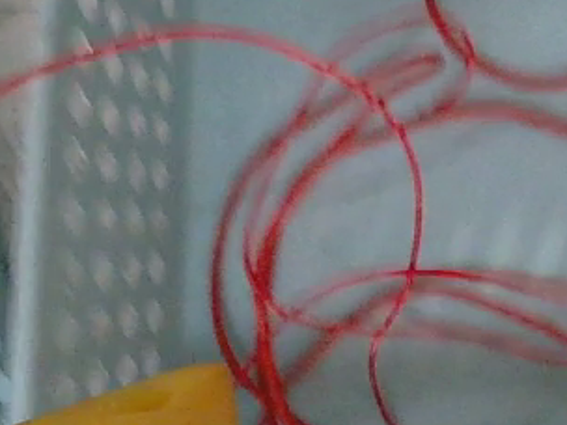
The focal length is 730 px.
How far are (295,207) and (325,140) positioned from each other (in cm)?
2.5

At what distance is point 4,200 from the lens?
288mm

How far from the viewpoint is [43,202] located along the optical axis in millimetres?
193

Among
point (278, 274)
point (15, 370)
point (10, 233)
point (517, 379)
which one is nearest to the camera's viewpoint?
point (15, 370)

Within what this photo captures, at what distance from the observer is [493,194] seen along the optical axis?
239 mm

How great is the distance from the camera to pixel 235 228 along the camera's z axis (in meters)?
0.260

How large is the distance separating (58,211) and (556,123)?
0.509ft

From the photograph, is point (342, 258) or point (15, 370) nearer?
point (15, 370)

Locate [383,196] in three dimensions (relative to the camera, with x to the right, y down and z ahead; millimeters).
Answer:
(34, -5, 249)

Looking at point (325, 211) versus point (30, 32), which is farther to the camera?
point (30, 32)

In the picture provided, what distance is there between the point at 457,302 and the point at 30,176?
0.443ft

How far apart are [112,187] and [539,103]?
139 mm

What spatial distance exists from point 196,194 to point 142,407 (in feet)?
0.600

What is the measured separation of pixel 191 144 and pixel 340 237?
6.3cm

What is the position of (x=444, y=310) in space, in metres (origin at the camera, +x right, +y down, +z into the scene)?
(0.054, 0.032, 0.242)

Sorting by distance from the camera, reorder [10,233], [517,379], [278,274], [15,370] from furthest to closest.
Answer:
1. [10,233]
2. [278,274]
3. [517,379]
4. [15,370]

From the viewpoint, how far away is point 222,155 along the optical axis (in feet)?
0.862

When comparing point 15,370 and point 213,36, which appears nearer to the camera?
point 15,370

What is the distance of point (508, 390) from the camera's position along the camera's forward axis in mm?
236

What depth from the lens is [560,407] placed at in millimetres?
232

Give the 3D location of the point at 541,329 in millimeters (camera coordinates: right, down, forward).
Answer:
(84, 38, 233)

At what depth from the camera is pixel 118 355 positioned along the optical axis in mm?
227

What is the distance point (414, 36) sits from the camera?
24.7 centimetres
